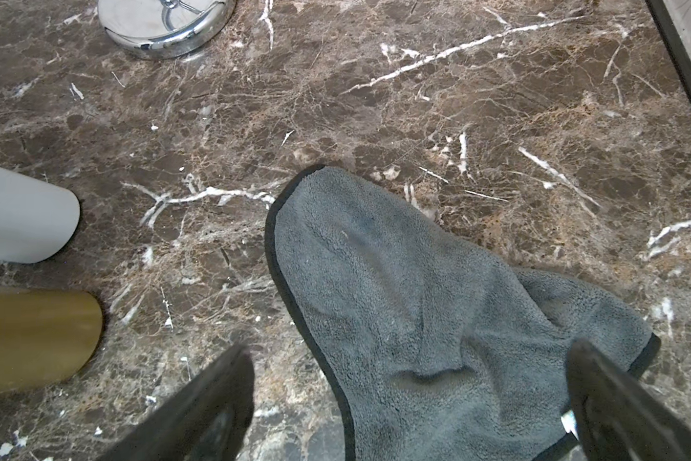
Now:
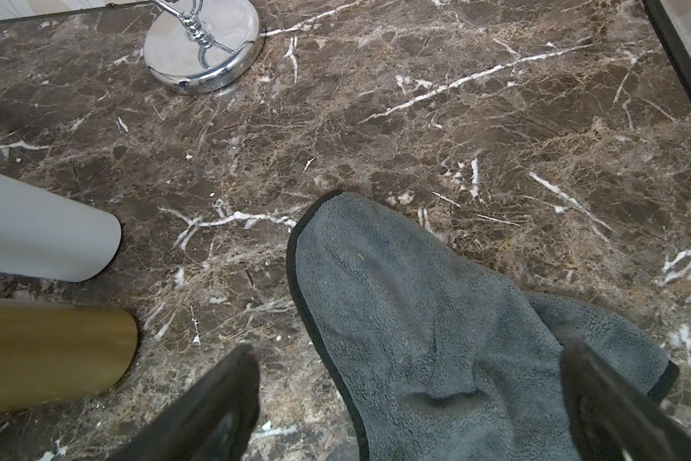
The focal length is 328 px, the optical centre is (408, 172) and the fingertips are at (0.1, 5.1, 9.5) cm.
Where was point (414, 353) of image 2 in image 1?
[400, 331]
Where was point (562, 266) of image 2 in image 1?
[550, 242]
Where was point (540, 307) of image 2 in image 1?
[528, 283]
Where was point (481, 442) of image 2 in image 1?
[467, 417]
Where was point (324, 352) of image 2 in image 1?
[307, 332]
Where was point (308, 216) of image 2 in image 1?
[287, 192]
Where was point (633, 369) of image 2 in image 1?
[617, 342]
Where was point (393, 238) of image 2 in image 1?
[378, 214]
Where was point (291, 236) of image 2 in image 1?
[269, 213]
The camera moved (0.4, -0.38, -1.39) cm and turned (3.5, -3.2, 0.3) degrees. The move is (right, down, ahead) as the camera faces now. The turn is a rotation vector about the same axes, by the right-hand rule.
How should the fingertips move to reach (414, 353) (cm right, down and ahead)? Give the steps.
Match in image 1: (400, 331)
Lens distortion: small
Corrected for the turn = (400, 331) rotated by (-3.5, 3.2, -0.3) degrees = (419, 357)
Shift in x = 419 - 414 = 5 px, too small to triangulate
Estimated depth: about 24.8 cm
Right of the camera: about 0.5 cm
Down from the camera: about 12.8 cm
From the fingertips = (right, down, depth) - fingertips = (0.5, 12.8, 24.8) - (0.1, 5.1, 9.5) = (0.4, 7.7, 15.3) cm
Between the fingers? no
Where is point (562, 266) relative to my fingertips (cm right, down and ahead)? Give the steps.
Match in image 1: (550, 242)
Lens distortion: small
Corrected for the turn = (550, 242) rotated by (-3.5, 3.2, -0.3) degrees = (575, 265)
Shift in x = 575 - 562 = 13 px
Pixels from centre = 575 - 408 = 167 px
Depth = (focal length * move right - pixels from centre * move ahead) / shift = (328 * 0.4 - 167 * (-1.39)) / 13 = (131.2 - (-232.13)) / 13 = 363.33 / 13 = 27.9 cm
Right of the camera: about 13.2 cm
Down from the camera: about 7.5 cm
From the fingertips = (right, down, depth) - fingertips = (13.2, 7.5, 27.9) - (0.1, 5.1, 9.5) = (13.1, 2.4, 18.4) cm
Between the fingers? no
